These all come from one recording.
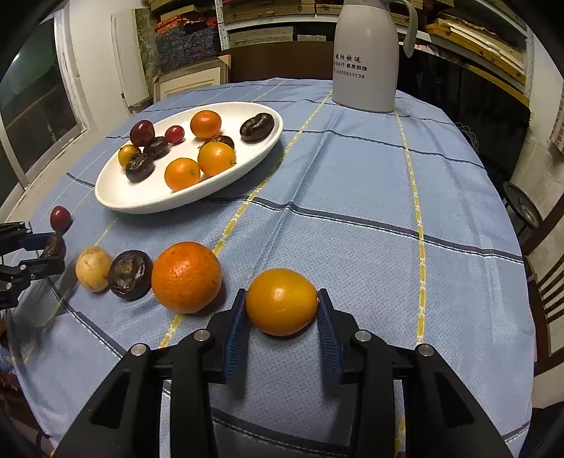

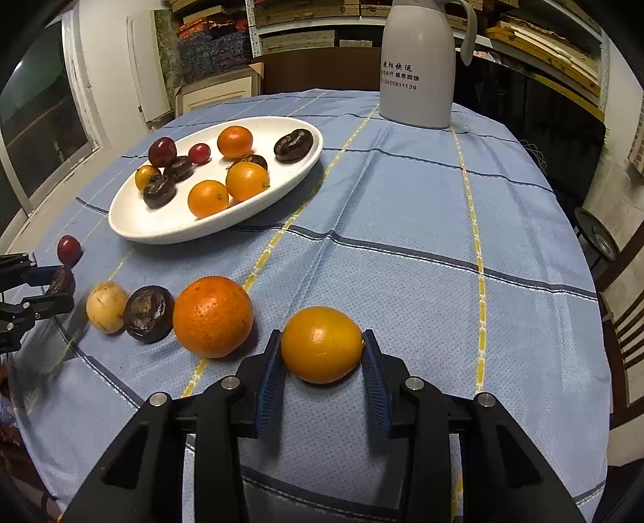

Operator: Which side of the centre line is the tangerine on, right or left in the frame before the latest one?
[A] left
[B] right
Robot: A
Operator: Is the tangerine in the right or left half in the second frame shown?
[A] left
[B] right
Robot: A
